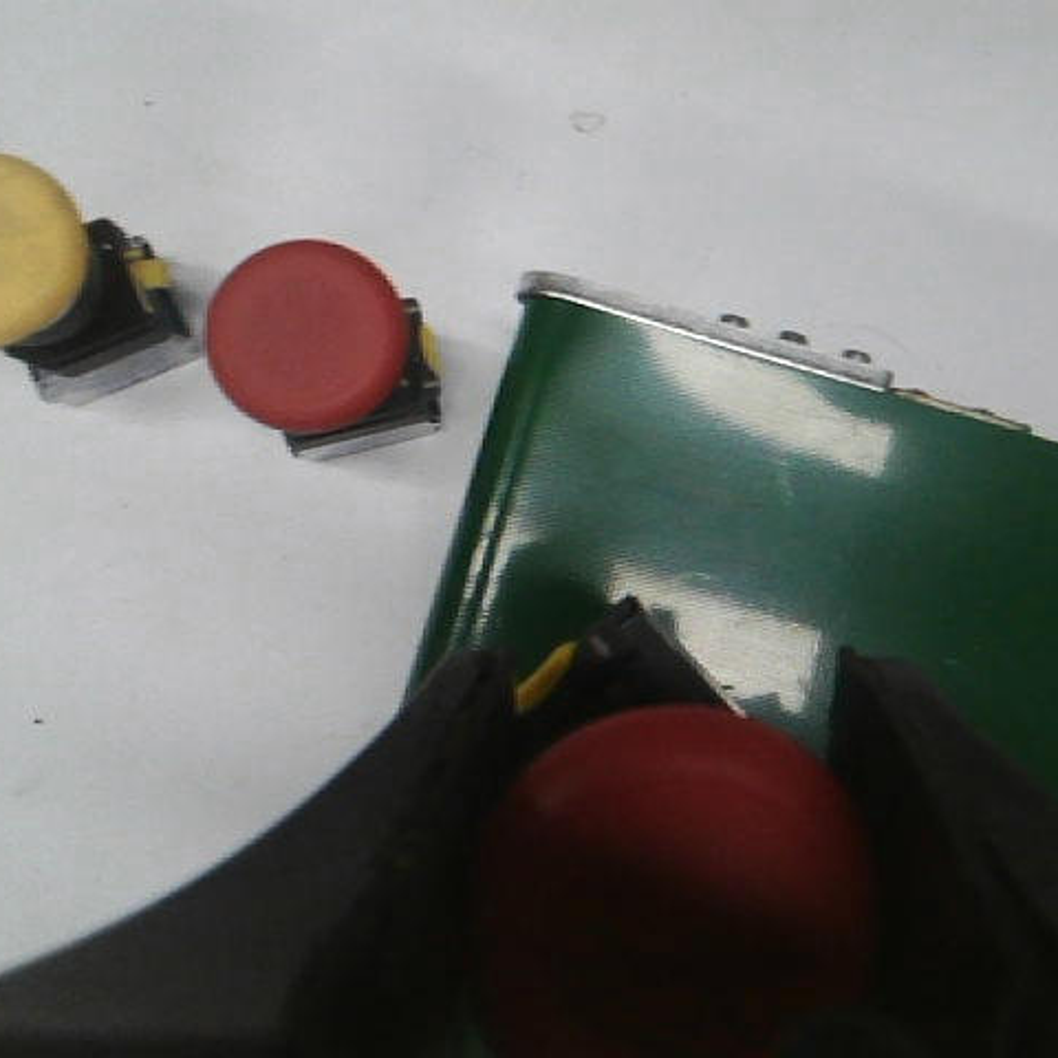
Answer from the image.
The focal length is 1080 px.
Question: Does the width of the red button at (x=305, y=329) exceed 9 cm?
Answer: Nope.

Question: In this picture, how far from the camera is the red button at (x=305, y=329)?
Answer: Approximately 21.7 cm.

